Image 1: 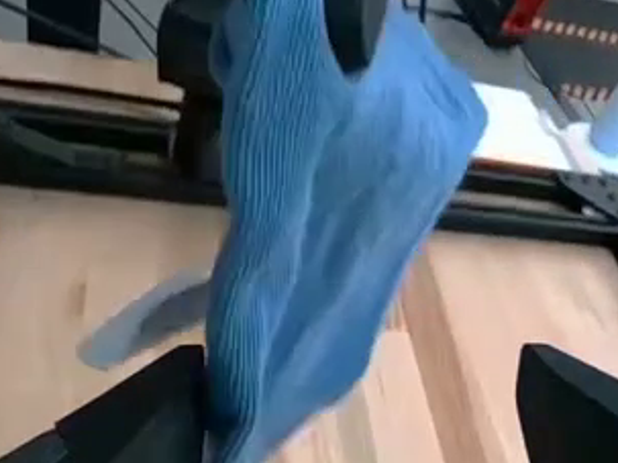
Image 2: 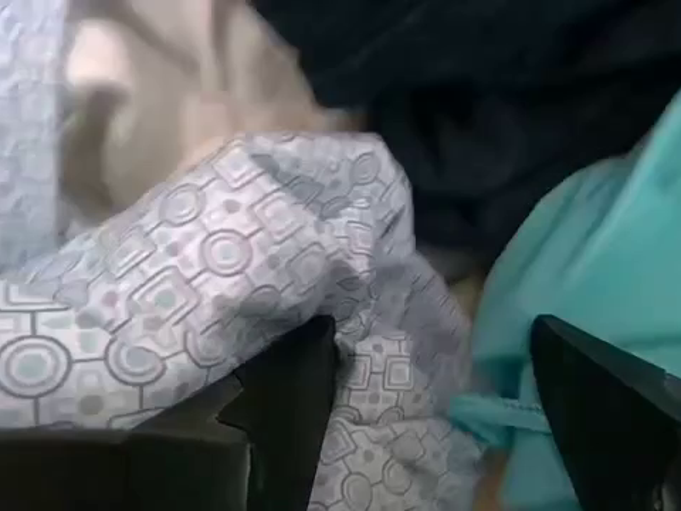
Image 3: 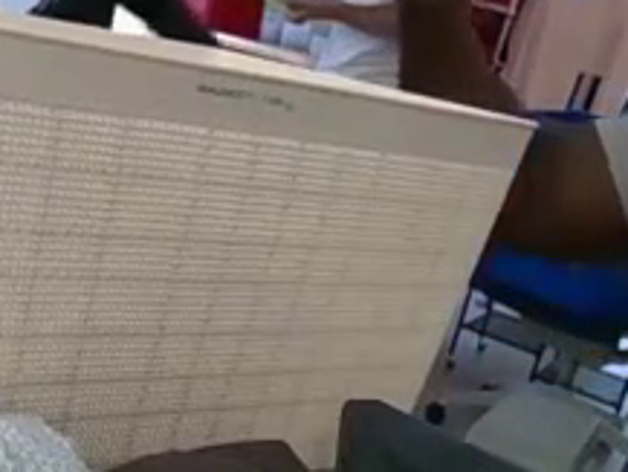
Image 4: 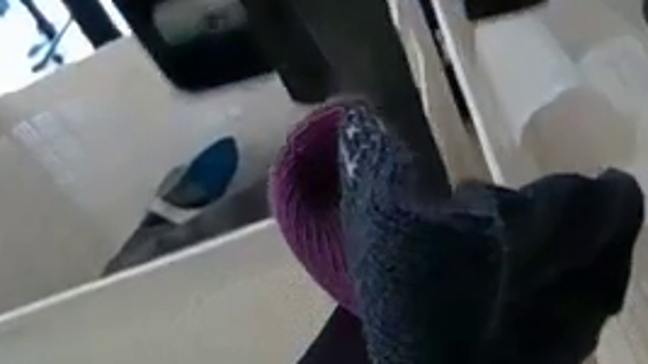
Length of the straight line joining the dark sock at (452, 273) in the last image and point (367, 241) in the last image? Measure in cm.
The segment joining the dark sock at (452, 273) in the last image and point (367, 241) in the last image has a length of 1.0 cm.
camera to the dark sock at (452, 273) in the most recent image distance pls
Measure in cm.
Seen from the camera, the dark sock at (452, 273) in the most recent image lies at a depth of 7.7 cm.
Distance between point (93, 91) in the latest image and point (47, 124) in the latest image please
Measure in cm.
The segment joining point (93, 91) in the latest image and point (47, 124) in the latest image has a length of 5.3 cm.
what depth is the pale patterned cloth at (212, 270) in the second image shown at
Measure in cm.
The pale patterned cloth at (212, 270) in the second image shown has a depth from the camera of 8.5 cm.
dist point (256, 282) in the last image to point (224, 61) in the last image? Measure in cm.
The 3D distance between point (256, 282) in the last image and point (224, 61) in the last image comes to 15.8 cm.
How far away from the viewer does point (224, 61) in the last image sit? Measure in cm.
The distance between the camera and point (224, 61) in the last image comes out to 20.4 cm.
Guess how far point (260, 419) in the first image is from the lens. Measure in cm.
The z-distance from the camera to point (260, 419) in the first image is 9.9 cm.
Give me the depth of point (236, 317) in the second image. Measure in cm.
Point (236, 317) in the second image has a depth from the camera of 8.6 cm.
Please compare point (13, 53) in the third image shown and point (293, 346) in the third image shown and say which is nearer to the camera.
Checking point (13, 53) in the third image shown against point (293, 346) in the third image shown, the one with less depth is point (13, 53) in the third image shown.
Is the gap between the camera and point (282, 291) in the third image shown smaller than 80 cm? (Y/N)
Y
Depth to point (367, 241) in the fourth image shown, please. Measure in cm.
The distance between the lens and point (367, 241) in the fourth image shown is 8.2 cm.
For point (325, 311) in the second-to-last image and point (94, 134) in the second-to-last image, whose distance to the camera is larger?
Given point (325, 311) in the second-to-last image and point (94, 134) in the second-to-last image, the farther one from the lens is point (325, 311) in the second-to-last image.
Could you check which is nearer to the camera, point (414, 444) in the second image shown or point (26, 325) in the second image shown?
Between point (414, 444) in the second image shown and point (26, 325) in the second image shown, the one more in the foreground is point (26, 325) in the second image shown.
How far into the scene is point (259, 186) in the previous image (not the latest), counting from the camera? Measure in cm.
The camera is separated from point (259, 186) in the previous image (not the latest) by 42.1 cm.
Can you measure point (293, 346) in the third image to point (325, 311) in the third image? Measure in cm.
The Euclidean distance from point (293, 346) in the third image to point (325, 311) in the third image measures 2.3 cm.
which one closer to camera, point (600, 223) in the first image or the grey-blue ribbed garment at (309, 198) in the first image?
Of point (600, 223) in the first image and the grey-blue ribbed garment at (309, 198) in the first image, the shallower in depth is the grey-blue ribbed garment at (309, 198) in the first image.
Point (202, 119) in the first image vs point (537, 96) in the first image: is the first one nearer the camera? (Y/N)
Y
